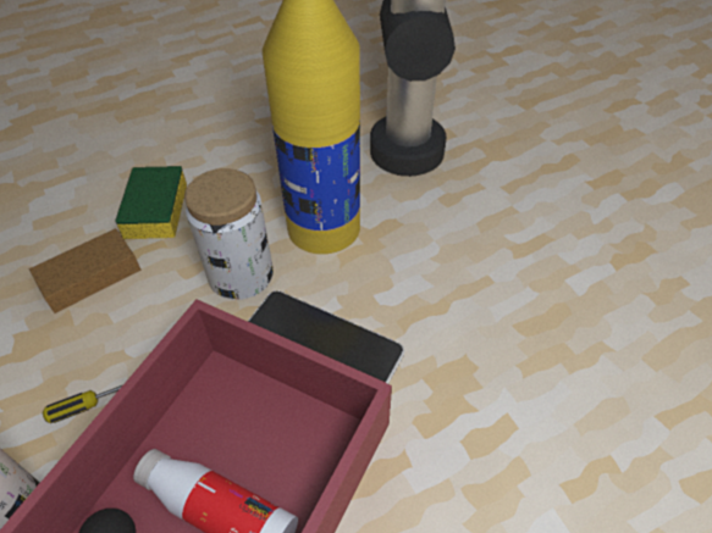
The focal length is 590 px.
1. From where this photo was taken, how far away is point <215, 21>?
Point <215, 21> sits about 40.4 in away.
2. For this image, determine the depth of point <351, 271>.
It's about 26.0 in away.
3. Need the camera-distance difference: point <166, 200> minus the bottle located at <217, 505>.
Just about 9.4 in.
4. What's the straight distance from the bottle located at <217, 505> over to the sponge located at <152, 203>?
It comes to 14.7 in.
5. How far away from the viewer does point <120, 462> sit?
It's 20.1 in away.
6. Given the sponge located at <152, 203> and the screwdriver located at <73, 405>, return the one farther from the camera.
My answer is the sponge.
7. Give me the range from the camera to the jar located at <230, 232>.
I'd say 21.7 in.
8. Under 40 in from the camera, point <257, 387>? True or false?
true
